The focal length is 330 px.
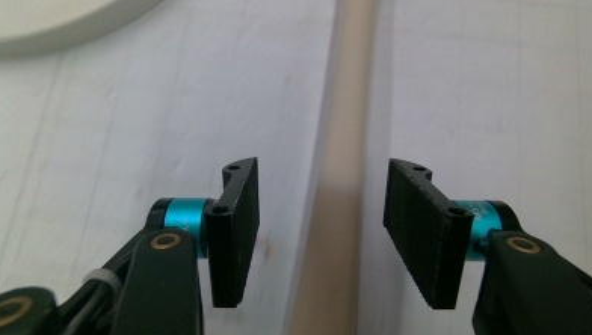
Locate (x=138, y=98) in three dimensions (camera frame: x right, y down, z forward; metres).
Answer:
(-0.069, -0.030, 0.142)

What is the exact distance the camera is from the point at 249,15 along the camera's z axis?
0.149 m

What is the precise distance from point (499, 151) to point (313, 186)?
0.077 meters

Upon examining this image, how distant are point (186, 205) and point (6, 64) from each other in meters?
0.137

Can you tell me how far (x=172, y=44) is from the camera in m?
0.147

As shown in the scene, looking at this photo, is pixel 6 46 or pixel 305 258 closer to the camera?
pixel 305 258

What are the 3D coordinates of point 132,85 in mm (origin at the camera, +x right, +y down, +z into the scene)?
(-72, -36, 143)

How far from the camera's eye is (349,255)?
0.372 feet

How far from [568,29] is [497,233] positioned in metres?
0.128

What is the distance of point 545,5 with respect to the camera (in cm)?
14.6

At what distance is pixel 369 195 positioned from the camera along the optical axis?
13.2cm

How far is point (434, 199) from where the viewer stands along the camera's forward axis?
0.241ft

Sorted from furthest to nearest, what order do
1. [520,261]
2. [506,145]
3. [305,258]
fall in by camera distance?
[506,145] > [305,258] > [520,261]

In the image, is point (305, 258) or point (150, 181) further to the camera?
point (150, 181)

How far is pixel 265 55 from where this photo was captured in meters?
0.145

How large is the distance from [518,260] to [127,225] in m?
0.131

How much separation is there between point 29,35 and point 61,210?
0.250 ft

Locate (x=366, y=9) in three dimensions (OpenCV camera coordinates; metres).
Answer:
(0.032, -0.071, 0.148)

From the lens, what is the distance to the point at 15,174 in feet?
0.449

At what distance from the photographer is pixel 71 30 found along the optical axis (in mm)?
141

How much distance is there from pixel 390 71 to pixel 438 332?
0.348 feet

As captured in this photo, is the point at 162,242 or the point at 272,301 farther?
the point at 272,301

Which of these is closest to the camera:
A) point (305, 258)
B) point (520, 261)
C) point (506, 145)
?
point (520, 261)
